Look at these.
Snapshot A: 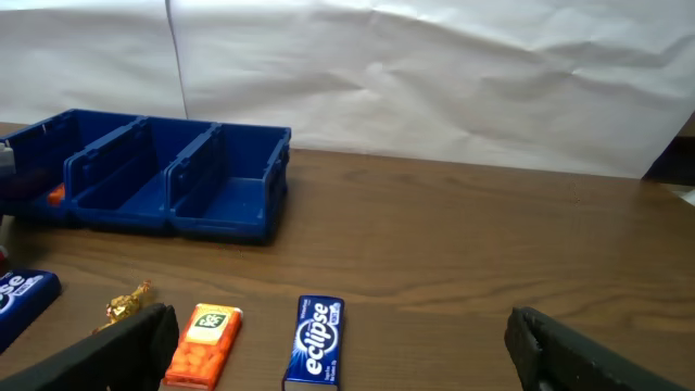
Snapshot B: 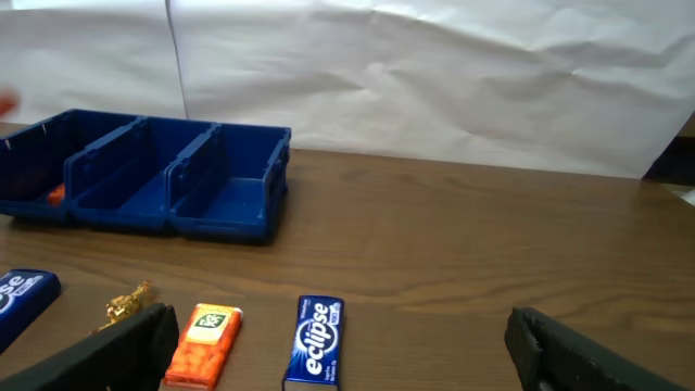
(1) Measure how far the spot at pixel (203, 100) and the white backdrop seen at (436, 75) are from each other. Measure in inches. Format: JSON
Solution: {"estimate_in": 14.5}
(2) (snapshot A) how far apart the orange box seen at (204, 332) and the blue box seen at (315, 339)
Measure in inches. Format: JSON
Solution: {"estimate_in": 3.3}
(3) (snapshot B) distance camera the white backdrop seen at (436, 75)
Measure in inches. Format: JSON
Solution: {"estimate_in": 21.1}
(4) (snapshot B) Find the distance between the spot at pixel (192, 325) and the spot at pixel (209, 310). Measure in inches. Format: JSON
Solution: {"estimate_in": 0.7}
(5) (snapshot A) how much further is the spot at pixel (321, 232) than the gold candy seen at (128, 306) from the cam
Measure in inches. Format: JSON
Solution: {"estimate_in": 5.1}
